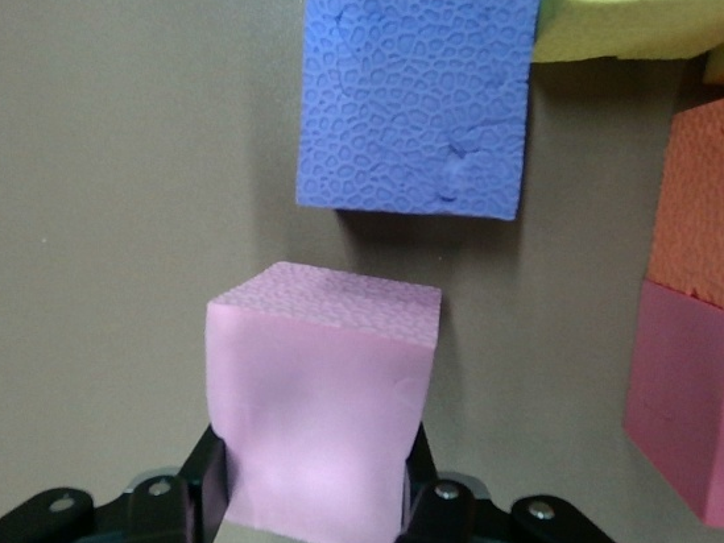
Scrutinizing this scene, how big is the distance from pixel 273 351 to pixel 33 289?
0.495ft

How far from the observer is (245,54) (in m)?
0.193

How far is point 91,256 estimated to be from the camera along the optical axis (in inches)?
8.37

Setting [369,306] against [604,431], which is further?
[604,431]

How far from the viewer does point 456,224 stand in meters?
0.194

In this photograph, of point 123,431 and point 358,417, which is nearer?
point 358,417

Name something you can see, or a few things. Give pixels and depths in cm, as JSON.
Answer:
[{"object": "purple block", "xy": [417, 111], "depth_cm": 13.2}, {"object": "pink block", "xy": [318, 407], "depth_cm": 13.0}]

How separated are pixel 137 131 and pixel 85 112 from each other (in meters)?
0.024

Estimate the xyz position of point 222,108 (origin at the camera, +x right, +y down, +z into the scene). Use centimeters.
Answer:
(-5.5, -6.4, 19.7)

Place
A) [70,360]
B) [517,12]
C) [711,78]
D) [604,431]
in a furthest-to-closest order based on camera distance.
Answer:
[70,360] > [604,431] > [711,78] > [517,12]

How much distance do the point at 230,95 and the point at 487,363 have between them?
0.145 meters

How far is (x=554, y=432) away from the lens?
0.663 ft

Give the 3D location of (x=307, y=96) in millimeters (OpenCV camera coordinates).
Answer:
(-14, -46, 135)

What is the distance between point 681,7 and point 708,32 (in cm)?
2.8

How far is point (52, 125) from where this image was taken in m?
0.206

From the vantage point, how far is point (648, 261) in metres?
0.189

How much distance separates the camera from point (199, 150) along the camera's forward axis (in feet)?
0.659

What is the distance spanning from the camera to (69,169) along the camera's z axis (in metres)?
0.208
